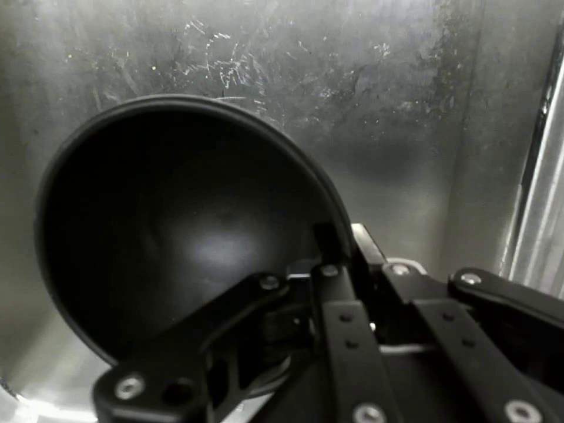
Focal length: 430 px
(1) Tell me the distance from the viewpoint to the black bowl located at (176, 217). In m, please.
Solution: 0.201m
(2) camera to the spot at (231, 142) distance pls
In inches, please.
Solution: 6.9in
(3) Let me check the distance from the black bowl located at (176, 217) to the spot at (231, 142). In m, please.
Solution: 0.049m
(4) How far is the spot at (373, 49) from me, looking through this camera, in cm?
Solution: 30.9cm
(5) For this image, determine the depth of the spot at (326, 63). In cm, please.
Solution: 31.6cm
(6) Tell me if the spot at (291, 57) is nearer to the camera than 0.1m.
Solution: no
